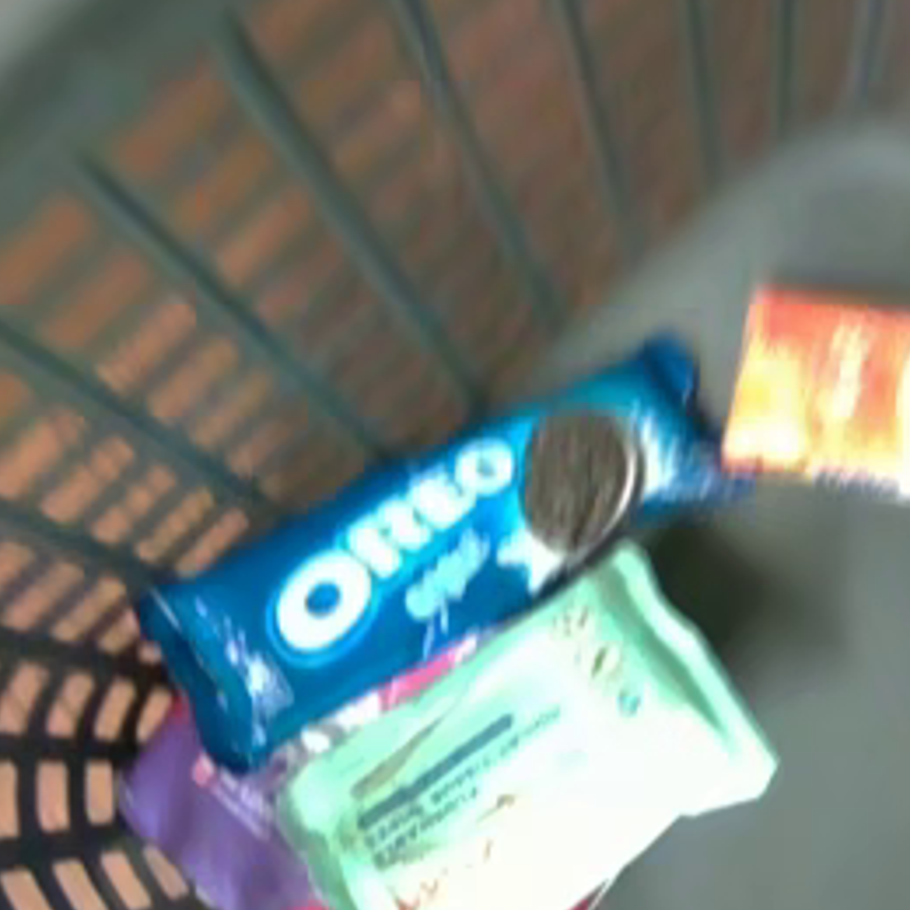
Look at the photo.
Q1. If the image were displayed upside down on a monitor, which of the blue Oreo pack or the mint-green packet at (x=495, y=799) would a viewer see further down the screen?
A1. The blue Oreo pack.

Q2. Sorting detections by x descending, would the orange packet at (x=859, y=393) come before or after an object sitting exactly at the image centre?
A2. Before.

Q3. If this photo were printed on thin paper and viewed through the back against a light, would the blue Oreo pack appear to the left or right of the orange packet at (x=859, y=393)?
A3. Right.

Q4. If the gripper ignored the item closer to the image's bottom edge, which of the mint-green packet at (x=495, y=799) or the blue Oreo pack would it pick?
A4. The blue Oreo pack.

